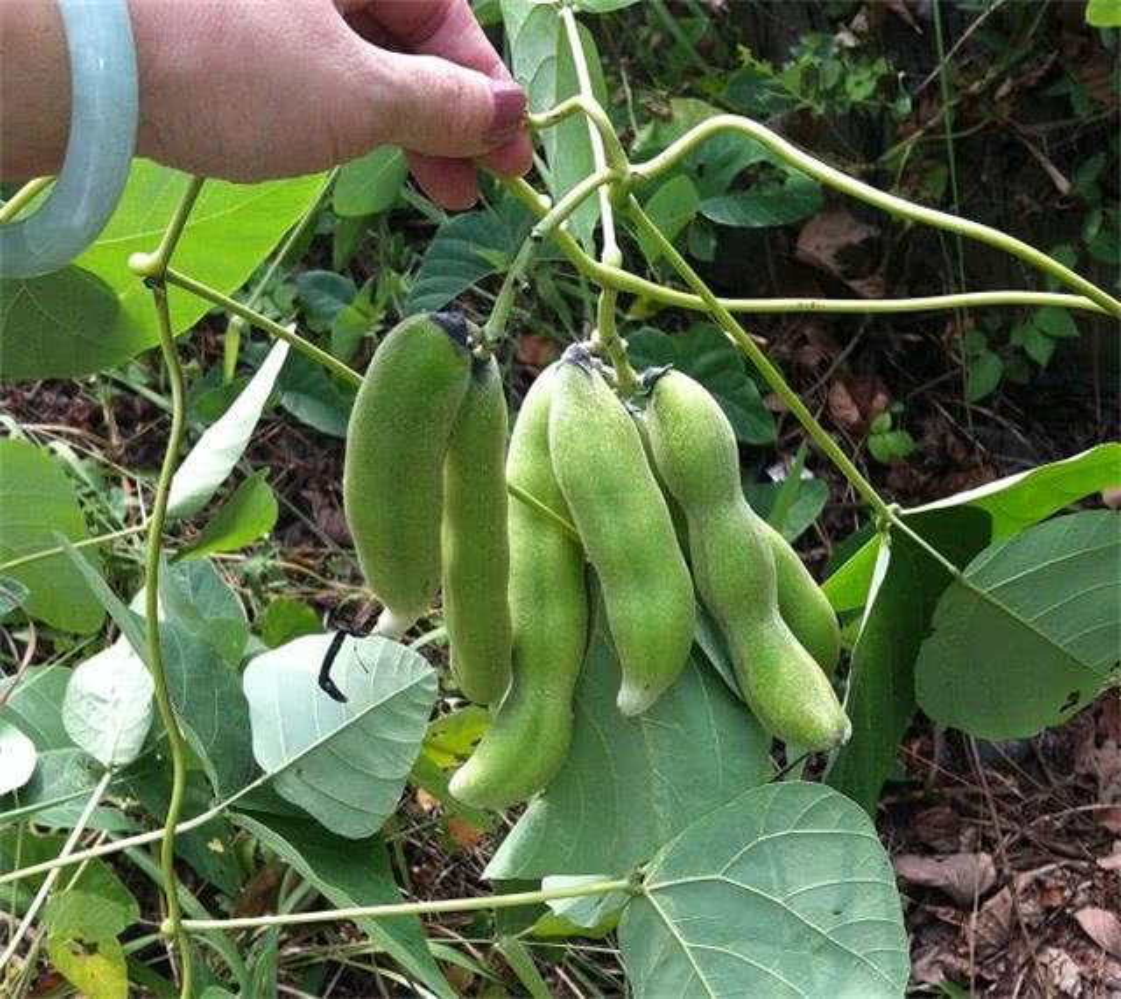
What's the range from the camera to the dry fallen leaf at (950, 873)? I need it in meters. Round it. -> approximately 1.08 m
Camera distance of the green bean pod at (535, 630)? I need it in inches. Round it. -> approximately 28 in
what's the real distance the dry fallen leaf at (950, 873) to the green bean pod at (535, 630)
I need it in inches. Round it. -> approximately 17 in
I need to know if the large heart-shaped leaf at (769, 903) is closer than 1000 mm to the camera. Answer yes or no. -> yes
